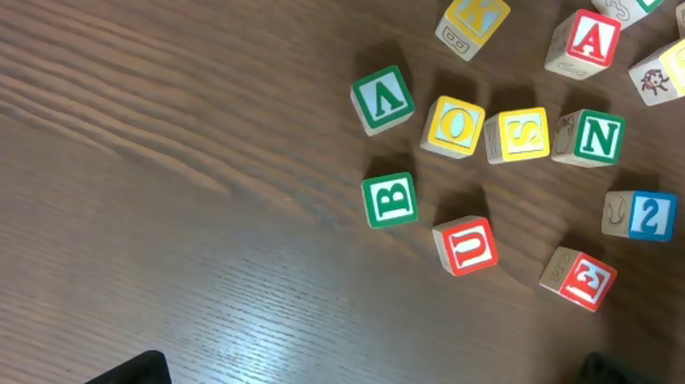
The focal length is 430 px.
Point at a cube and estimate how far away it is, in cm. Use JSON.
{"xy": [380, 95], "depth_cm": 25.2}
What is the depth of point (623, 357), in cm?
30.5
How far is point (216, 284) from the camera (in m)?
0.286
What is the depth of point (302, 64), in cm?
27.8
